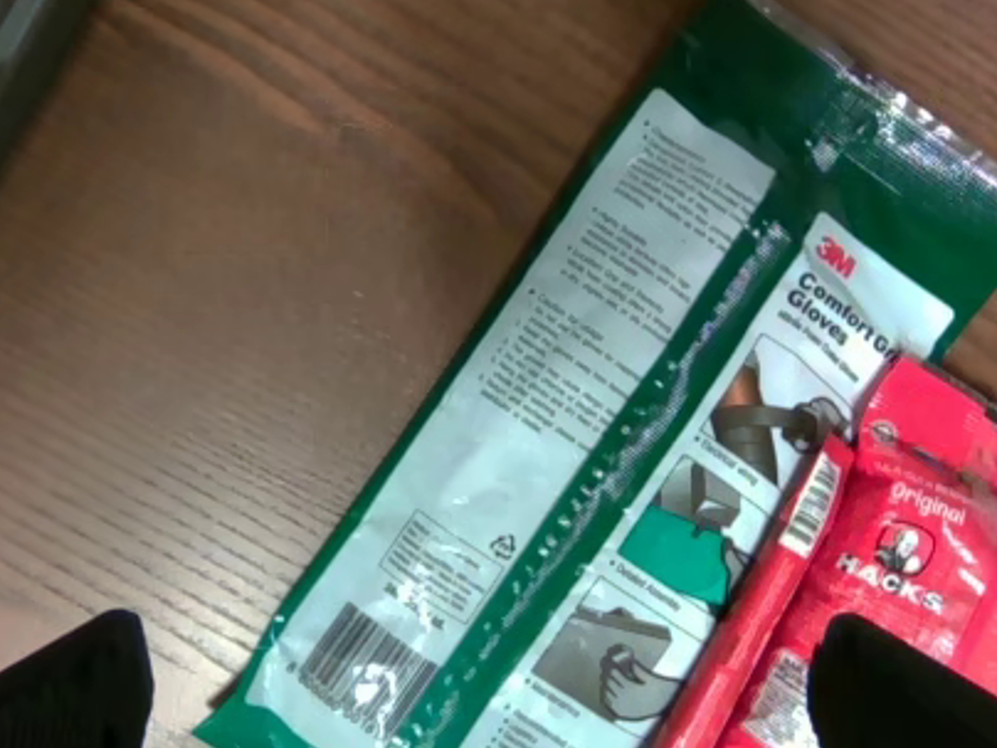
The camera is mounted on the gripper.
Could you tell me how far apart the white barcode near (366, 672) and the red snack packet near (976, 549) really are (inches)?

7.7 inches

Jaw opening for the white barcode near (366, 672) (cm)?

3.7 centimeters

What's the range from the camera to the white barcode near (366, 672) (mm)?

259 millimeters

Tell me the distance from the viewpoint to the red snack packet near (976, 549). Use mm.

248 millimeters

